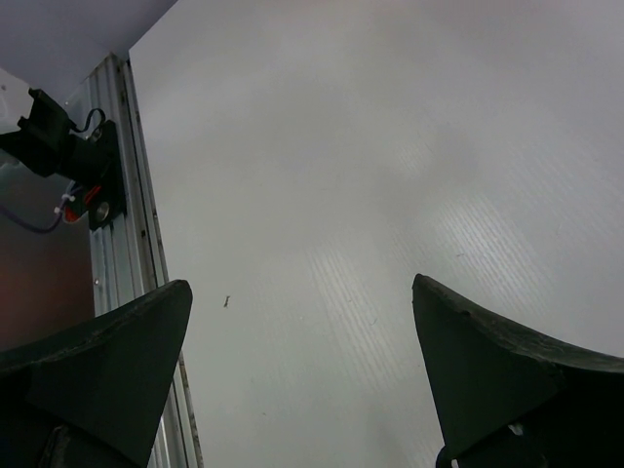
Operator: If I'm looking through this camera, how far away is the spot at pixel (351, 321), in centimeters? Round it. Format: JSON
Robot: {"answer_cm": 32}
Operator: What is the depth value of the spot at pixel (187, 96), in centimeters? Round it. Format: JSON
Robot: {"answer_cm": 55}
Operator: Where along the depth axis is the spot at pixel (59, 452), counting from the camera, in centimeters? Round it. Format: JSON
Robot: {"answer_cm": 7}
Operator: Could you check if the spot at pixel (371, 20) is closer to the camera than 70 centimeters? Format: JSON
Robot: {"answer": true}
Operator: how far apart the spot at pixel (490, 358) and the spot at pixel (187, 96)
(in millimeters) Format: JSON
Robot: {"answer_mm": 569}
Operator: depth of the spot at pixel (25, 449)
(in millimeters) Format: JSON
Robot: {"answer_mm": 66}
